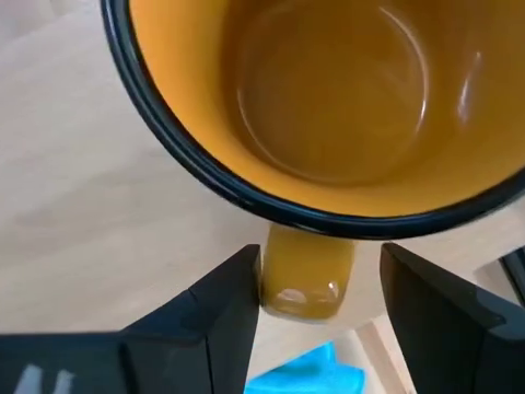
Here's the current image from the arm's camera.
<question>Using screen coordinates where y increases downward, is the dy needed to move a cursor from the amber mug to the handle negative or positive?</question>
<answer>positive</answer>
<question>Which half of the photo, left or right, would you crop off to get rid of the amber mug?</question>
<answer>right</answer>
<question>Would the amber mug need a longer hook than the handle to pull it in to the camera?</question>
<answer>yes</answer>
